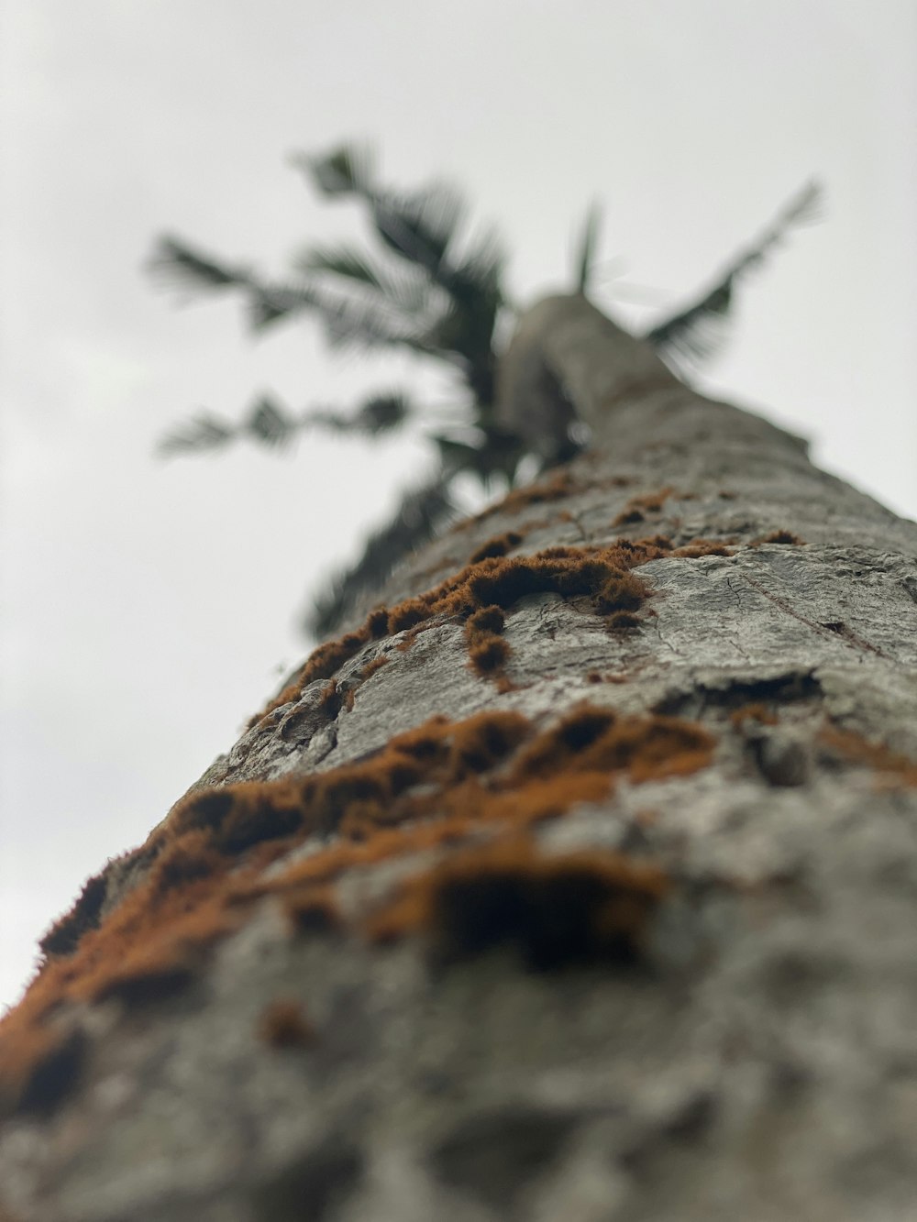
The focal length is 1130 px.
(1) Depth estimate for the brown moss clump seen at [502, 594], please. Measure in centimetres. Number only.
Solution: 24.1
